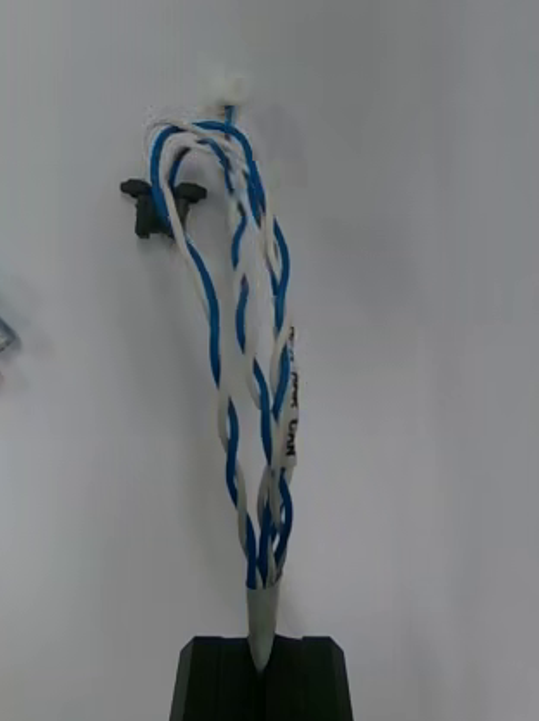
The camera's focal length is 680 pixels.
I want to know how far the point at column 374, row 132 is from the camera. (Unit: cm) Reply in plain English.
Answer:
The point at column 374, row 132 lies at roughly 12.0 centimeters from the camera.
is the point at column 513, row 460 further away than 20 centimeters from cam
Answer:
no
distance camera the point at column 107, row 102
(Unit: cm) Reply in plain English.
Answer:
In this image, the depth of the point at column 107, row 102 is roughly 11.9 centimeters.
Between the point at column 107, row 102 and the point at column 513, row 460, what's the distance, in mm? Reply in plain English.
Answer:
As the crow flies, the point at column 107, row 102 to the point at column 513, row 460 is 105 millimeters.
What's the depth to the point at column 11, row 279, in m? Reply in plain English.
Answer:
The distance from the camera to the point at column 11, row 279 is 0.130 meters.
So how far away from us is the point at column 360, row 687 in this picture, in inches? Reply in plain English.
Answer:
The distance from the camera to the point at column 360, row 687 is 6.3 inches.
